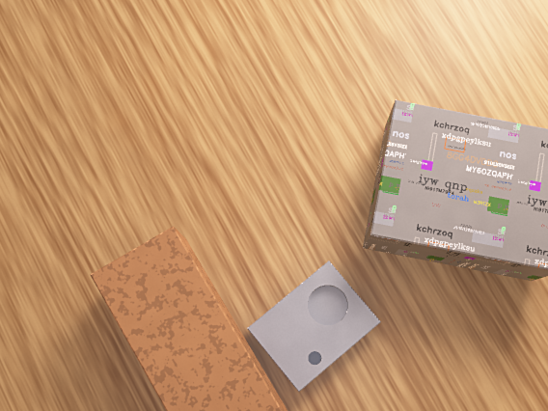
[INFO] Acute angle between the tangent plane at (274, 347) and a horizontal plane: 0 deg
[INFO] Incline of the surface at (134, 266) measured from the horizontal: 0 deg
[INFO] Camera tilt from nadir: 14 deg
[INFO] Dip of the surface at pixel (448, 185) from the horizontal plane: 0 deg
